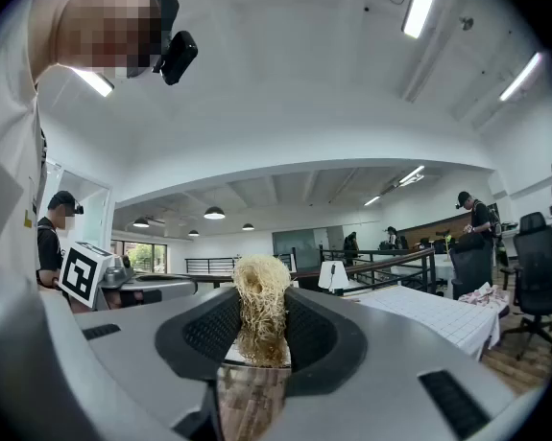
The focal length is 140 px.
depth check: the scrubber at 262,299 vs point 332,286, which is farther point 332,286
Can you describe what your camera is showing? A wide-angle view of a bright white room shows a pale, fibrous bundle between dark gripper jaws, with people in dark caps, office chairs, railings and a table with a white cloth in the background.
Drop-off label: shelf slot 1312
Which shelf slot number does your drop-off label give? The label gives shelf slot 1312.
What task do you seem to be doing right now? Gripping a fibrous, straw-coloured object
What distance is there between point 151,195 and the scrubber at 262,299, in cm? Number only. 170.8
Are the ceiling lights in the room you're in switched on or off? The ceiling lights are switched on.
